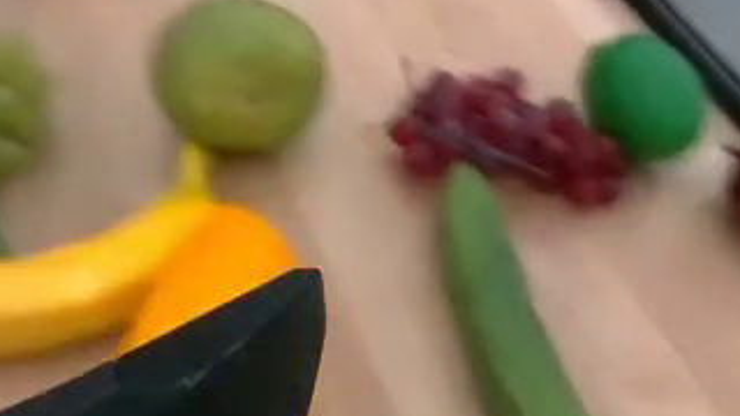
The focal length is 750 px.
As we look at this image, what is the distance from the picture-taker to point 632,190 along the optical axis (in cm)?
41.9

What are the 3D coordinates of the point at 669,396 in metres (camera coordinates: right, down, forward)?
(0.140, 0.089, 0.336)

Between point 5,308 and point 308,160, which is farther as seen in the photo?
point 308,160

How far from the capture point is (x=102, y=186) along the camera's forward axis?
1.215 ft

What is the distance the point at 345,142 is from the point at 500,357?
0.158 meters

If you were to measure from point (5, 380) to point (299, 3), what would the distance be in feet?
0.892

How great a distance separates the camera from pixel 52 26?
1.413ft

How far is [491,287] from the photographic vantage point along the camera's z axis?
322mm

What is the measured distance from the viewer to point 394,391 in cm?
32.2

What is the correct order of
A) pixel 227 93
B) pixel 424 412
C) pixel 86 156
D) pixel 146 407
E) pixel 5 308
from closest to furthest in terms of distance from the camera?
1. pixel 146 407
2. pixel 5 308
3. pixel 424 412
4. pixel 227 93
5. pixel 86 156

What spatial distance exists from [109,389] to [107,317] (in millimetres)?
245

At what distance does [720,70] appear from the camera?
0.484m

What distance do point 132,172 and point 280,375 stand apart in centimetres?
30.1

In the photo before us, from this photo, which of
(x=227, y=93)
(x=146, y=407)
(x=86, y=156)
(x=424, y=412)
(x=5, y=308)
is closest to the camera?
(x=146, y=407)

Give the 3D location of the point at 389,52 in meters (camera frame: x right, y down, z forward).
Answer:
(0.013, -0.096, 0.463)

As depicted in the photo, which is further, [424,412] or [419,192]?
[419,192]

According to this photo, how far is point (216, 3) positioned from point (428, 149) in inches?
4.79

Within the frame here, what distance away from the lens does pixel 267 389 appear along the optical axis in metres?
0.092

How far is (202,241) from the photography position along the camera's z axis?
307 millimetres

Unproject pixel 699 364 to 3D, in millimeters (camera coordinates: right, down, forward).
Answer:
(162, 78, 350)

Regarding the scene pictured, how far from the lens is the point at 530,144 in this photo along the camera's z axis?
38.0 cm

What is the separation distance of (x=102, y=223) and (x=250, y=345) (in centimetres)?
28.9

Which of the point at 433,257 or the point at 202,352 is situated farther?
the point at 433,257
